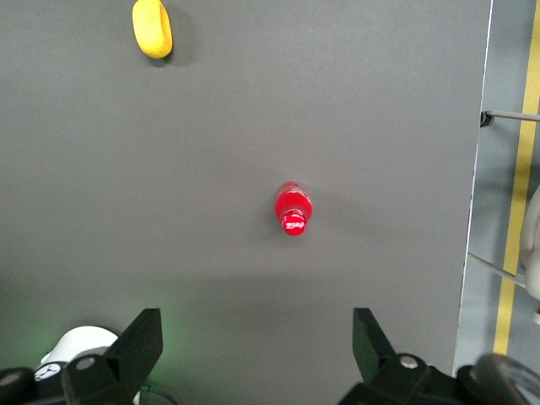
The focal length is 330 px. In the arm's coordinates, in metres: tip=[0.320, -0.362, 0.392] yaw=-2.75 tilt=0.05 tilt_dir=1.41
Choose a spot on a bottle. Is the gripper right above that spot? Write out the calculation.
Bottle: at (293, 208)
Going straight down, the gripper lands at: (273, 205)
Gap right in the image ≈ 0.025 m
Gap up in the image ≈ 0.003 m
Image right, in the arm's axes = (cos(yaw), sin(yaw)) = (cos(-2.75), sin(-2.75)) = (-0.924, -0.382)
Image up, in the arm's axes = (-sin(yaw), cos(yaw)) = (0.382, -0.924)
Move = gap right * image right + gap up * image up = 0.025 * (-0.924, -0.382) + 0.003 * (0.382, -0.924) = (-0.022, -0.012) m
Goal = tip + move = (0.320, -0.362) + (-0.022, -0.012) = (0.298, -0.374) m
Distance to move = sqrt((-0.022)^2 + (-0.012)^2) = 0.025 m
Lined up (within 0.02 m)? 0.025 >= 0.02, so no
